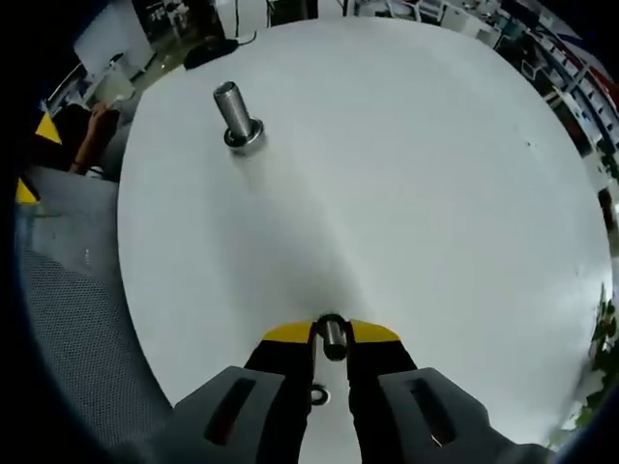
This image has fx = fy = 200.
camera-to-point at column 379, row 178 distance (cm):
15.7
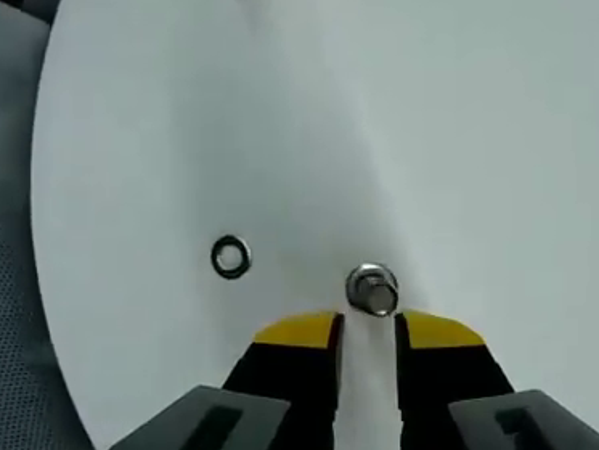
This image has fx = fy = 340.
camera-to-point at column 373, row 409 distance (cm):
13.0
